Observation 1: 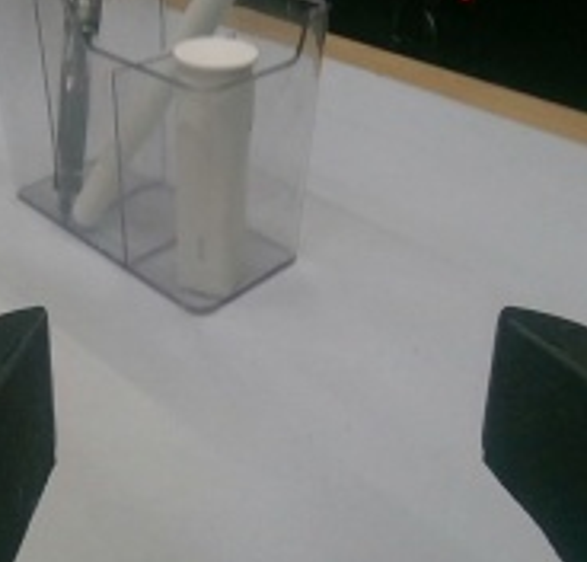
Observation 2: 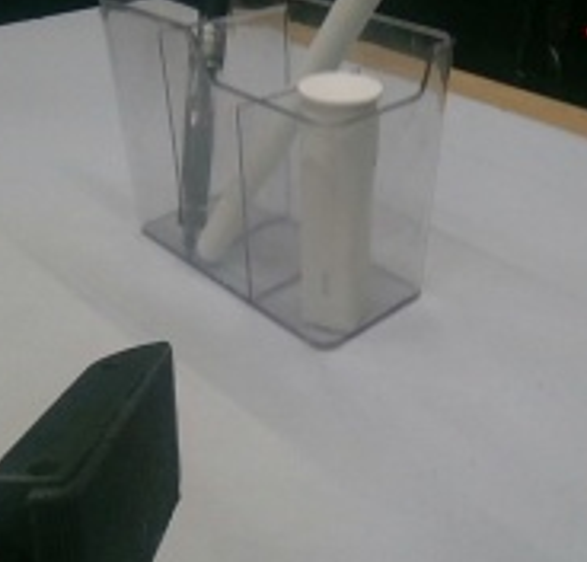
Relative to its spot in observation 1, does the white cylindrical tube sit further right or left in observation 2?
right
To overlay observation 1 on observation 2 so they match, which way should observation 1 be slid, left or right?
right
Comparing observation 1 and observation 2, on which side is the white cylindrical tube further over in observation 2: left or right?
right
